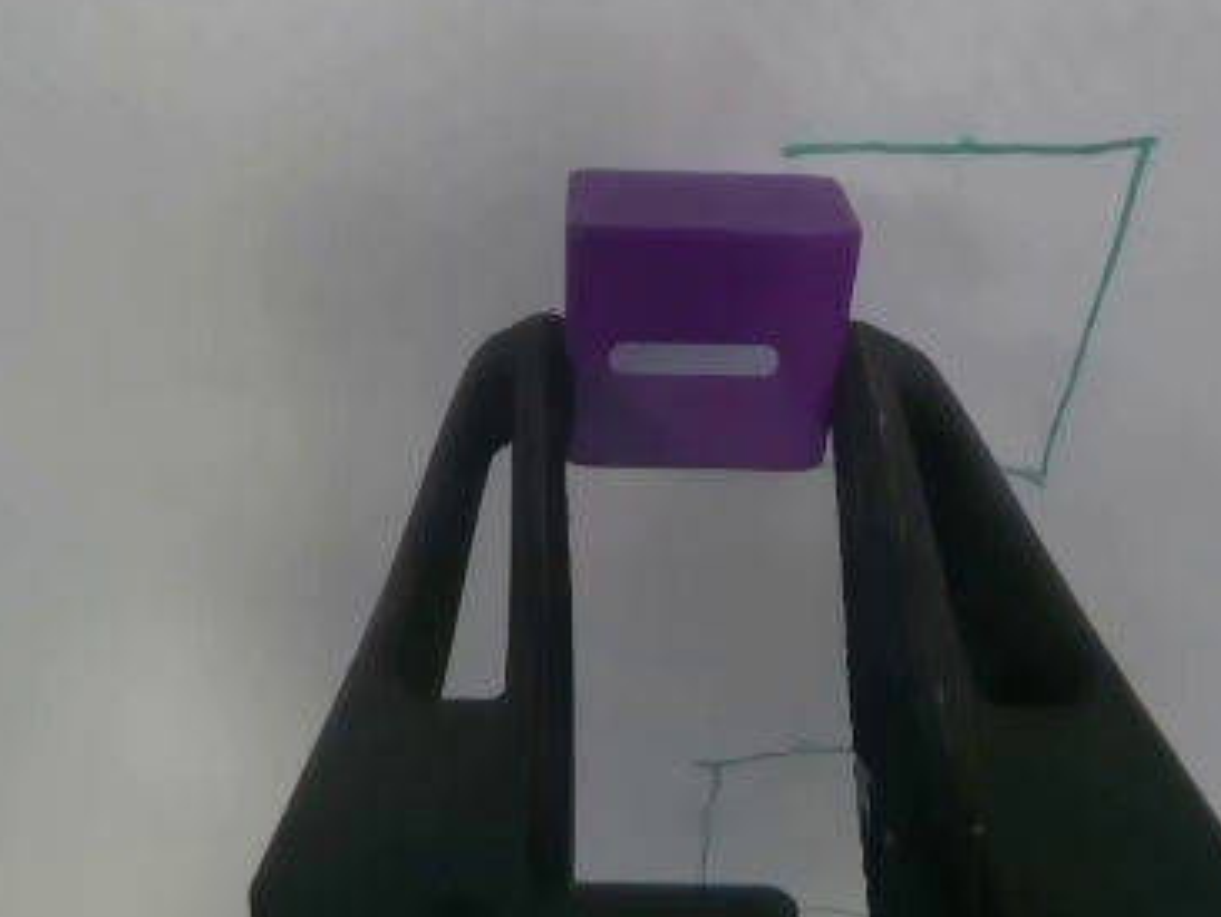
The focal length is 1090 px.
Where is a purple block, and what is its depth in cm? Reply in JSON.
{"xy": [710, 256], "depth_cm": 11.0}
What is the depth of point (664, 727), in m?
0.195
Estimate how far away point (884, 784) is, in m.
0.089
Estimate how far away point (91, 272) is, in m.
0.155
